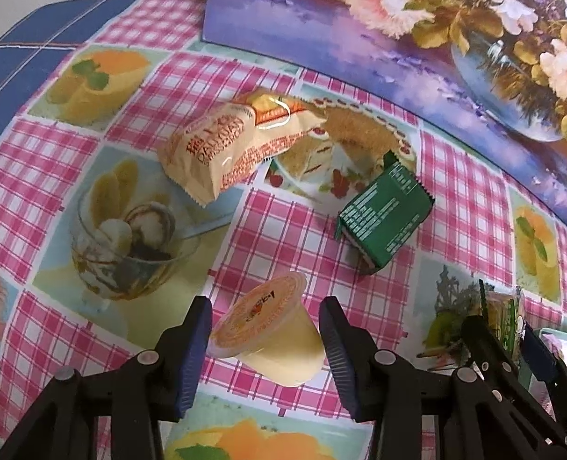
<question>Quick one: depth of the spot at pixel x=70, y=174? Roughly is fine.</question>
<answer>roughly 17 cm</answer>
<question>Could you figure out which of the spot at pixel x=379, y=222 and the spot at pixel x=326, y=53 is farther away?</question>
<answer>the spot at pixel x=326, y=53</answer>
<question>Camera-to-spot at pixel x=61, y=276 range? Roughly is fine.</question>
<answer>roughly 14 cm</answer>
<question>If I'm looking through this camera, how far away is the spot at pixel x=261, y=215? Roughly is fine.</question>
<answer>roughly 18 cm</answer>
